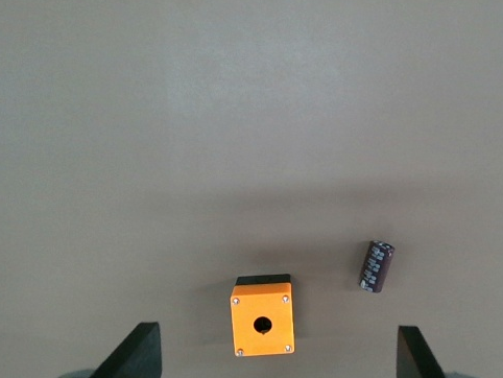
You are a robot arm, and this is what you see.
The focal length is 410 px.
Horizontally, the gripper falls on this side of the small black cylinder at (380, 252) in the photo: left
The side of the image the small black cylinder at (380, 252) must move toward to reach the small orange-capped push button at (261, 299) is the left.
